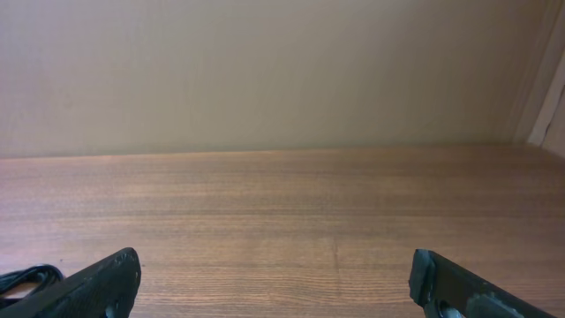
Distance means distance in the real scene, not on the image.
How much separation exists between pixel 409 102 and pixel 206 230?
48.4 centimetres

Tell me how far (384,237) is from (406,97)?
354mm

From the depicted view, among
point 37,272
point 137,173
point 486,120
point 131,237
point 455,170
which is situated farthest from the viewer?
point 486,120

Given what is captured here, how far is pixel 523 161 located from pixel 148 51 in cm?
75.9

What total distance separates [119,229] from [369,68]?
526mm

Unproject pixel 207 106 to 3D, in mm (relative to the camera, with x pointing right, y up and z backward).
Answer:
(-153, 111, -610)

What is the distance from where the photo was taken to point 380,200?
0.443 m

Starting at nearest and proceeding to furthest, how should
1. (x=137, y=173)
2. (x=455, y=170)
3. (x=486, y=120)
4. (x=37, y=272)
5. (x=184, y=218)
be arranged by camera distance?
(x=37, y=272) < (x=184, y=218) < (x=455, y=170) < (x=137, y=173) < (x=486, y=120)

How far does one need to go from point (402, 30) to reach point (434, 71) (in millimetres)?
110

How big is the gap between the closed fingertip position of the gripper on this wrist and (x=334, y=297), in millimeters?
232

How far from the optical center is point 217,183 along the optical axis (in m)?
0.510

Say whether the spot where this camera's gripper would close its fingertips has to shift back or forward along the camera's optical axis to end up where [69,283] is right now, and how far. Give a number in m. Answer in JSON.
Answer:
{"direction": "back", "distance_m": 0.028}

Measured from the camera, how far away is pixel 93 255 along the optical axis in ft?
1.177

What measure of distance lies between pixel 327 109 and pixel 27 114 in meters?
0.650

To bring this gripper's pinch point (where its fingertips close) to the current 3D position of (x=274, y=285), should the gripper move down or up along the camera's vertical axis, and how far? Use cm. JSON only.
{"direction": "down", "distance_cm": 10.3}

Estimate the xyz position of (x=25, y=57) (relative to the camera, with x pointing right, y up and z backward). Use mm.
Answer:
(-508, 201, -566)

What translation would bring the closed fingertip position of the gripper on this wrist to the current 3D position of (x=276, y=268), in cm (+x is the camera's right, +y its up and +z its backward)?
(-0.3, -9.2, -23.4)

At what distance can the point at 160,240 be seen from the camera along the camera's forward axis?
38.0 cm

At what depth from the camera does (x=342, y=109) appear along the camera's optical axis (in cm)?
61.4

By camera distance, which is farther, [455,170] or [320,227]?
[455,170]

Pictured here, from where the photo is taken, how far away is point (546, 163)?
52.9 centimetres

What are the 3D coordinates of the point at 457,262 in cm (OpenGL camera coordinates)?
(20.5, -12.0, -32.7)

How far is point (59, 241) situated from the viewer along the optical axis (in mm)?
384

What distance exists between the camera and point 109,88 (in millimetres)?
593

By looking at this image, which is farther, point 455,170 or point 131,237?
point 455,170

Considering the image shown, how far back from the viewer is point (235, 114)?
618 millimetres

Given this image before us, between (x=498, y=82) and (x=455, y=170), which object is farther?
(x=498, y=82)
